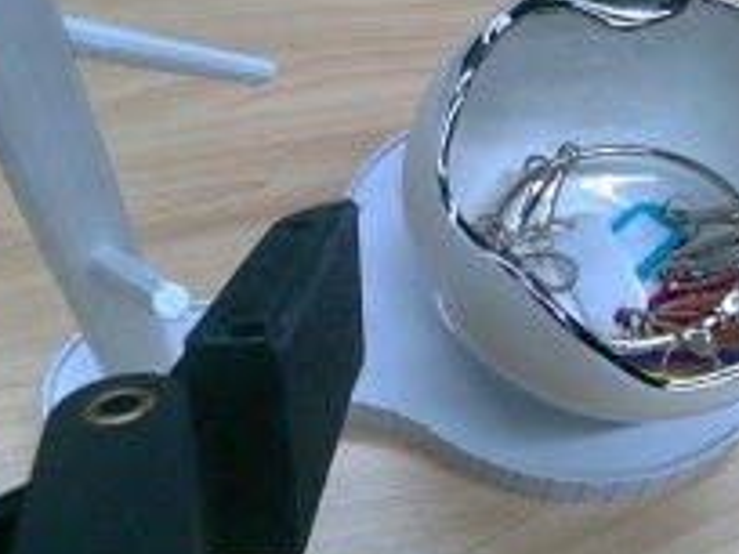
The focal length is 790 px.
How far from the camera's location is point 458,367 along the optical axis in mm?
253

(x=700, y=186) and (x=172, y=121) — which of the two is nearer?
(x=700, y=186)

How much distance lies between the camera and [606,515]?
0.240 m

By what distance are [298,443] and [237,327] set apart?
13mm

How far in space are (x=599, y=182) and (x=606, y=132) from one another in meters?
0.018

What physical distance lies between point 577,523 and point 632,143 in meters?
0.131

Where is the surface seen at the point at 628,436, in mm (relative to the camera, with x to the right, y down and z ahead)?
(81, 50, 240)

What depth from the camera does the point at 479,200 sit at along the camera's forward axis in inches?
10.39

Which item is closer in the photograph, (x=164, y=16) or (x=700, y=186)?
(x=700, y=186)

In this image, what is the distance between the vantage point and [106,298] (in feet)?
0.657

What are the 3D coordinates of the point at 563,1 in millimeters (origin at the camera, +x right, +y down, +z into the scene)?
(51, -73, 198)

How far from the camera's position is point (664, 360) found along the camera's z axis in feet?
0.695

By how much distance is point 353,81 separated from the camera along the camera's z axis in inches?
13.73

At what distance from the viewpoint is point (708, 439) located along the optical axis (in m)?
0.239

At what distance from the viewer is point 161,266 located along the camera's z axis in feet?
0.954

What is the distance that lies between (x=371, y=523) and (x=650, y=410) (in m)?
0.090

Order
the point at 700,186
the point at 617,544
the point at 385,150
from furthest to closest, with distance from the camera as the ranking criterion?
the point at 385,150, the point at 700,186, the point at 617,544
